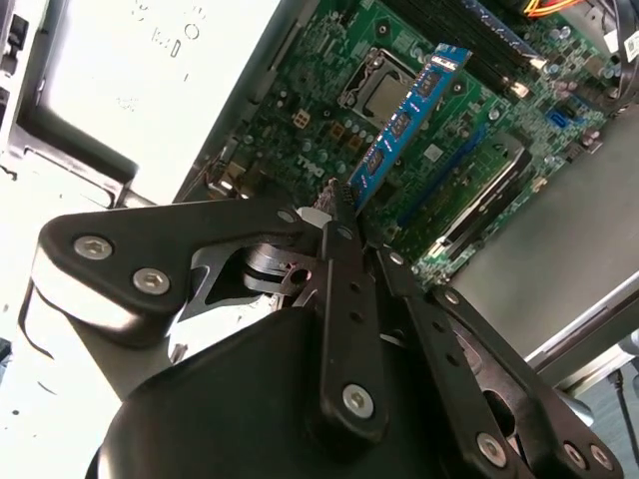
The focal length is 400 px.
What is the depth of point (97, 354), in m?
0.069
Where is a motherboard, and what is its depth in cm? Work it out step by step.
Pixel: (511, 122)
Edges: (294, 44), (548, 180)
Span in the image = sqrt((548 - 294)^2 + (180 - 44)^2) = 288 px
Physical span ≈ 24.4 cm
Depth = focal length * physical span / span in the image = 400 * 24.4 / 288 = 33.9 cm
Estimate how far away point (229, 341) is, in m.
0.075
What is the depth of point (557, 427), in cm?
8.6
